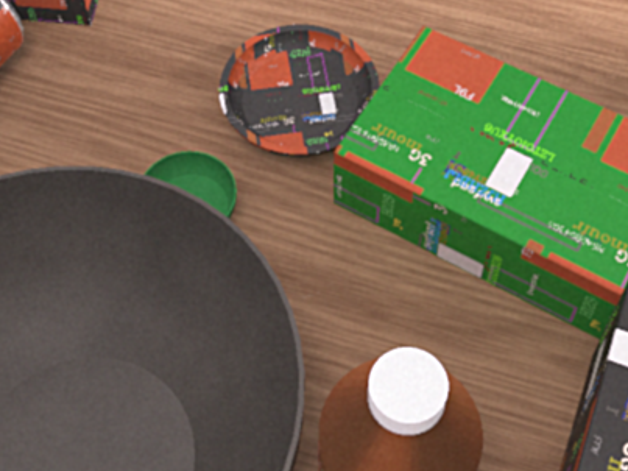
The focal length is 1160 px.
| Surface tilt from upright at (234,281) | 18° |
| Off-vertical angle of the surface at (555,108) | 90° |
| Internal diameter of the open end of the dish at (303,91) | 4 in |
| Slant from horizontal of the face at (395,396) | 0° |
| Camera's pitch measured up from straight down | 29° |
